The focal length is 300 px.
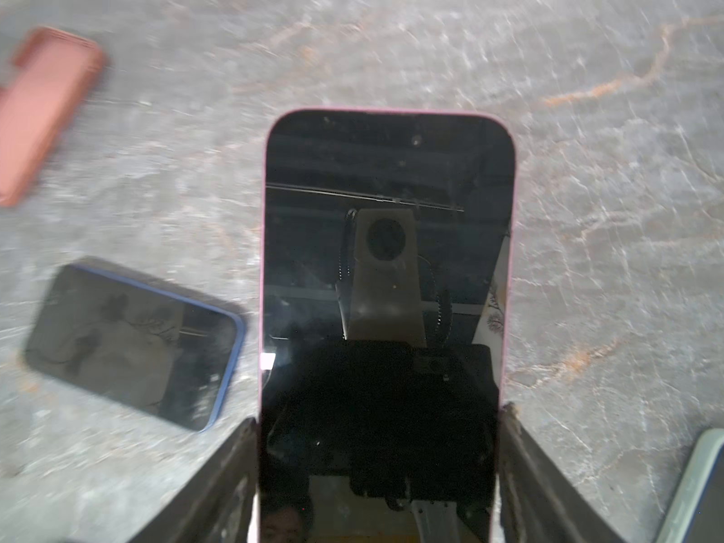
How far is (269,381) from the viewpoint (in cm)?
9.1

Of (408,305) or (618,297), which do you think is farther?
(618,297)

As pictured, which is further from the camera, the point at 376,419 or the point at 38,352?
the point at 38,352

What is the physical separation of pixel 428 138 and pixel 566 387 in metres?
0.17

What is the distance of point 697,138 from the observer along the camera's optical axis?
0.632ft

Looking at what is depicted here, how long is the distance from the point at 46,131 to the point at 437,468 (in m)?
0.37

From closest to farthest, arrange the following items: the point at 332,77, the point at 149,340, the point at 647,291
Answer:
the point at 647,291
the point at 149,340
the point at 332,77

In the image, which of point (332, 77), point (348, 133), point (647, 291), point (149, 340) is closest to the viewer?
point (348, 133)

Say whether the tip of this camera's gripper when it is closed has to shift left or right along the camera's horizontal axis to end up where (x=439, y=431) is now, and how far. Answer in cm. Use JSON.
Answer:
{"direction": "right", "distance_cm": 1.9}

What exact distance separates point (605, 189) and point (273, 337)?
0.734 ft

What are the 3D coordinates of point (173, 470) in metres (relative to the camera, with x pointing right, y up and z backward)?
(-0.118, -0.116, -0.201)

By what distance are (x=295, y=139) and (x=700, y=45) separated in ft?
1.02

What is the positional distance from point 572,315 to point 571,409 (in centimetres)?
5.1

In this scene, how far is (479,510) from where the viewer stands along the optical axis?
0.294 feet

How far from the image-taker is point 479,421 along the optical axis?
8.8 centimetres

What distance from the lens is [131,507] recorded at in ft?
0.66

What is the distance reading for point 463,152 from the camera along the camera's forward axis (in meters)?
0.08

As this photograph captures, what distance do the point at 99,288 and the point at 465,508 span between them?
254mm

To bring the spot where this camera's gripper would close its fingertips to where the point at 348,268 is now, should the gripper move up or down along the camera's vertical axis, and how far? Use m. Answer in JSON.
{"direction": "up", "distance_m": 0.048}

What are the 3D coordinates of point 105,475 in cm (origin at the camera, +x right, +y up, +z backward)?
(-16.2, -12.1, -20.7)

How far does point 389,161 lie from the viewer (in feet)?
0.28

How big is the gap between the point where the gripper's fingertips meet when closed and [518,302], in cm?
13.6

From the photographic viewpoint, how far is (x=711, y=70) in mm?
199

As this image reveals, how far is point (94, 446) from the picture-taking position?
21.1cm

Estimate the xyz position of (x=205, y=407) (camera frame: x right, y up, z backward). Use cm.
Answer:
(-9.6, -7.9, -19.8)

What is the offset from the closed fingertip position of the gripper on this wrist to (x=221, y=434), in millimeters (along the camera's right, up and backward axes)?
(-91, -49, -105)

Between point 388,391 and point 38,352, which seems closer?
point 388,391
